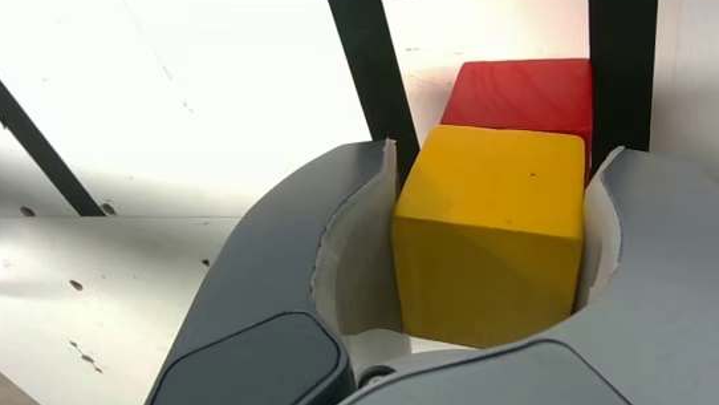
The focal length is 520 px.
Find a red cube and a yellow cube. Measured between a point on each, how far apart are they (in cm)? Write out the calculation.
Red cube: pixel (540, 94), depth ≈ 14.5 cm
Yellow cube: pixel (487, 223), depth ≈ 10.1 cm
Gap in the image plane ≈ 4.1 cm
Depth gap = 14.5 - 10.1 = 4.4 cm
Total distance = √(gap in the image plane² + depth gap²) = √(4.1² + 4.4²) = 6.0 cm
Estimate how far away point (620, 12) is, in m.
0.148
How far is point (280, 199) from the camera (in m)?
0.098
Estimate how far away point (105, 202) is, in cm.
27.4
